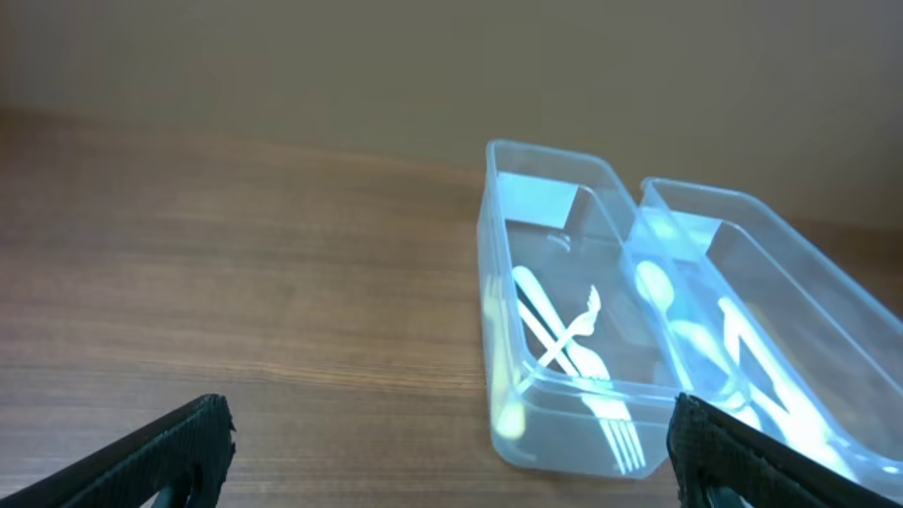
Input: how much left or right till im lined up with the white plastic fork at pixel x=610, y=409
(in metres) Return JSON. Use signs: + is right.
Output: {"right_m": 0.085}
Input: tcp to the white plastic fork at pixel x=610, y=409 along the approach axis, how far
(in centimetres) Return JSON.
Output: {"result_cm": 11.3}
